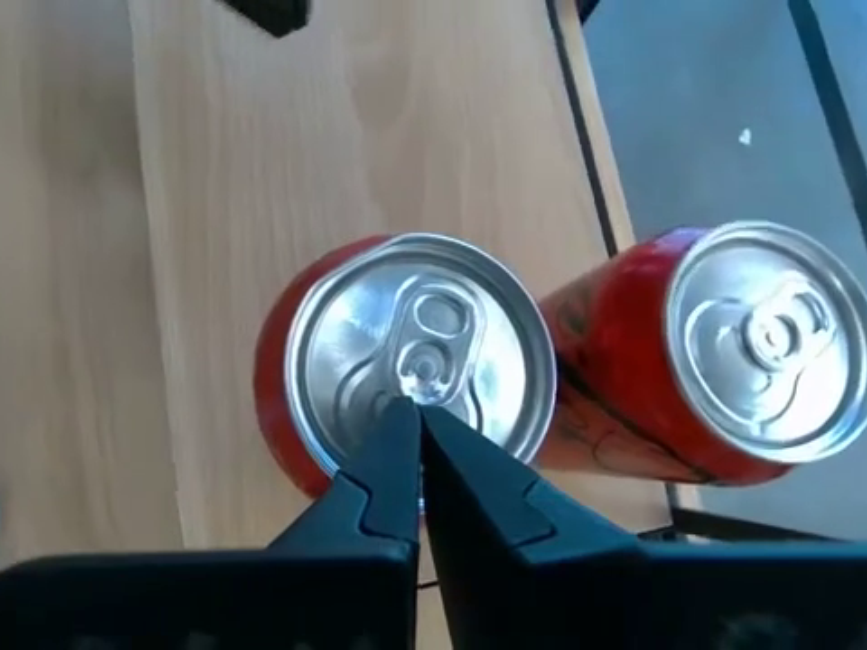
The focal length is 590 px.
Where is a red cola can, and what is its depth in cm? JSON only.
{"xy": [717, 336], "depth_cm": 12.0}
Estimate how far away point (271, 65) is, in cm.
24.8
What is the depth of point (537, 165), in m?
0.260
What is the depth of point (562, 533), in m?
0.061
